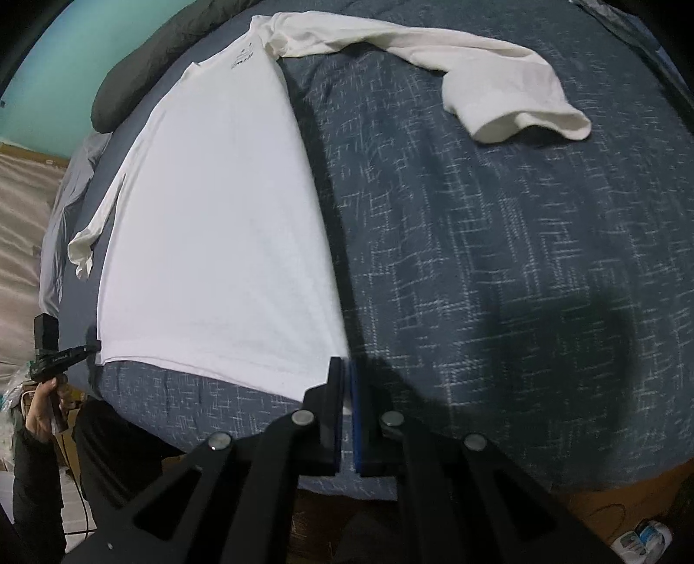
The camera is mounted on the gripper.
Question: How far is point <307, 359> from where the picture was taken? Report lengths in mm.
Answer: roughly 125mm

Question: Say the depth of point <243, 349>. Report lengths in mm.
Answer: roughly 138mm

Question: If you measured straight from point <518, 283> to point <243, 349> with a ruler, what would you get? Report lengths in mm.
Answer: roughly 145mm

Question: How far off is point <302, 173> from whoever took this picture? Report lengths in mm.
Answer: roughly 142mm

Question: How far apart, point to point, are point <193, 214> and point <222, 276>? Report lengths in mm.
Answer: roughly 73mm

Question: Tell me the distance from the viewpoint to point <222, 276>. Report lengths in mm.
Answer: roughly 154mm

